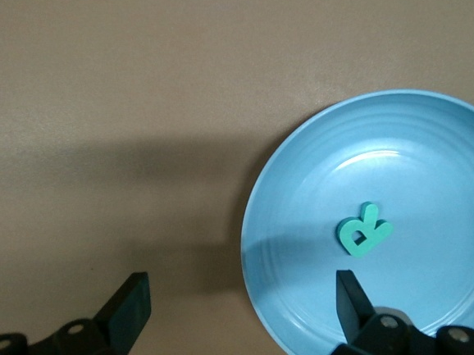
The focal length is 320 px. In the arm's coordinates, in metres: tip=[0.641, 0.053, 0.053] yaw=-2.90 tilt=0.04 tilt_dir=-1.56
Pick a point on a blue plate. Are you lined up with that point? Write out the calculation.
Blue plate: pixel (439, 166)
Going straight down, the gripper lands at: (245, 252)
Error right in the image ≈ 0.132 m
Error up in the image ≈ 0.049 m
Image right, in the arm's axes = (cos(yaw), sin(yaw)) = (cos(-2.90), sin(-2.90)) = (-0.971, -0.239)
Image up, in the arm's axes = (-sin(yaw), cos(yaw)) = (0.239, -0.971)
Move = error right · image right + error up · image up = 0.132 · (-0.971, -0.239) + 0.049 · (0.239, -0.971) = (-0.116, -0.079) m
Goal = tip + move = (0.641, 0.053) + (-0.116, -0.079) = (0.525, -0.026) m
Distance to move = √((-0.116)² + (-0.079)²) = 0.140 m
Lined up (within 0.02 m)? 0.140 ≥ 0.02, so no
